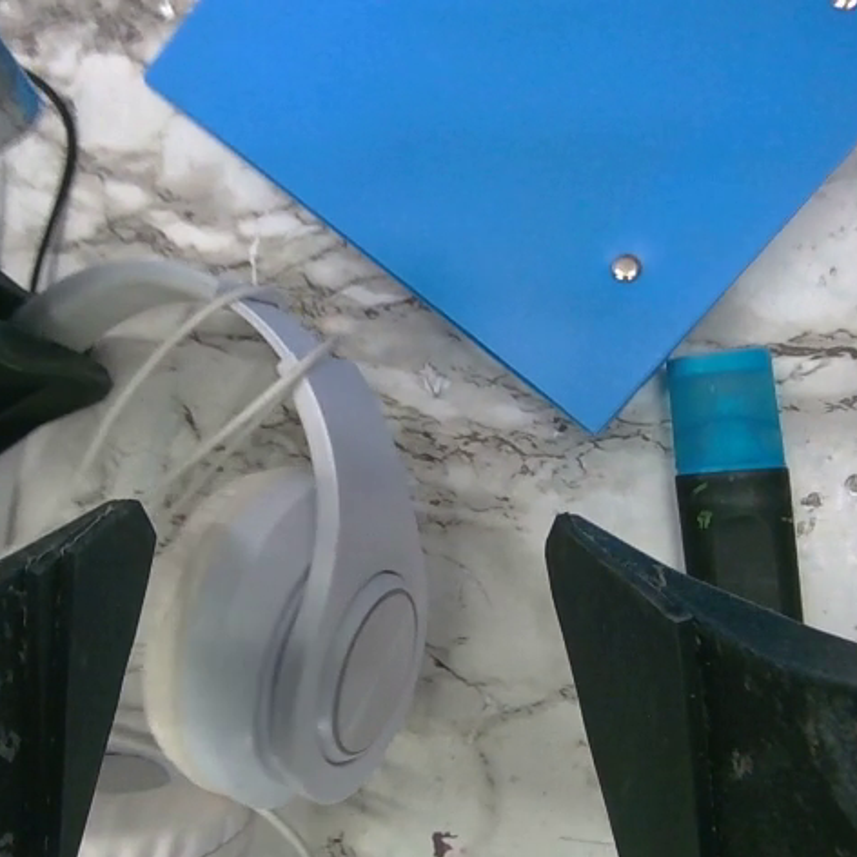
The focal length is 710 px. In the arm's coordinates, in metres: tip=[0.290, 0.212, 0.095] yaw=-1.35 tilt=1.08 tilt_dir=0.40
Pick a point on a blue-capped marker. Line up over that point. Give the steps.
Blue-capped marker: pixel (734, 498)
Where the gripper would land: (351, 535)
Gap right in the picture ≈ 0.084 m
Gap up in the picture ≈ 0.009 m
Picture right, in the arm's axes = (cos(yaw), sin(yaw)) = (cos(-1.35), sin(-1.35)) = (0.219, -0.976)
Picture up, in the arm's axes = (-sin(yaw), cos(yaw)) = (0.976, 0.219)
Move = gap right × picture right + gap up × picture up = 0.084 × (0.219, -0.976) + 0.009 × (0.976, 0.219) = (0.027, -0.080) m
Target = tip + move = (0.290, 0.212) + (0.027, -0.080) = (0.317, 0.132) m
Length of the move = √(0.027² + (-0.080)²) = 0.084 m
Lined up before the move (within 0.02 m)? 0.084 ≥ 0.02, so no
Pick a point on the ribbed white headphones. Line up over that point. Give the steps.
Ribbed white headphones: pixel (282, 630)
Where the gripper would land: (351, 535)
Gap right in the picture ≈ -0.013 m
Gap up in the picture ≈ -0.021 m
Picture right, in the arm's axes = (cos(yaw), sin(yaw)) = (cos(-1.35), sin(-1.35)) = (0.219, -0.976)
Picture up, in the arm's axes = (-sin(yaw), cos(yaw)) = (0.976, 0.219)
Move = gap right × picture right + gap up × picture up = -0.013 × (0.219, -0.976) + (-0.021) × (0.976, 0.219) = (-0.023, 0.008) m
Target = tip + move = (0.290, 0.212) + (-0.023, 0.008) = (0.267, 0.220) m
Length of the move = √((-0.023)² + 0.008²) = 0.024 m
Lined up before the move (within 0.02 m)? 0.024 ≥ 0.02, so no
